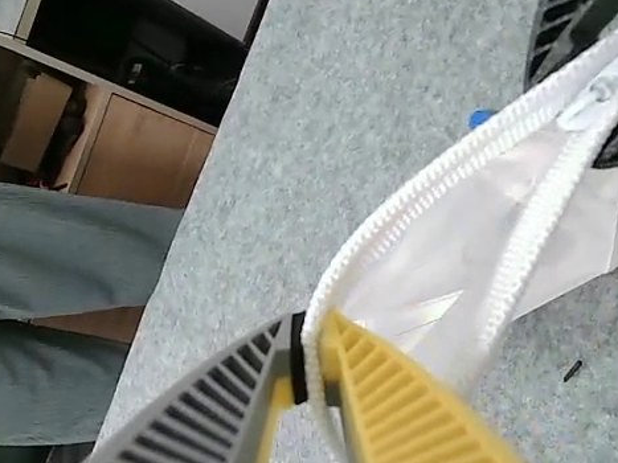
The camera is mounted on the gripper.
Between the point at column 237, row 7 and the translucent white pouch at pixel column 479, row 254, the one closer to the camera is the translucent white pouch at pixel column 479, row 254.
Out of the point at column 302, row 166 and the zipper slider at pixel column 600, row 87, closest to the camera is the zipper slider at pixel column 600, row 87.
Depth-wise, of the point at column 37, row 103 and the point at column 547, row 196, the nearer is the point at column 547, row 196.
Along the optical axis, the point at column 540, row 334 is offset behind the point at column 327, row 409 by 13.7 cm.
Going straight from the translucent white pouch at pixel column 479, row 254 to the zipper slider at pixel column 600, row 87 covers 4.4 cm.
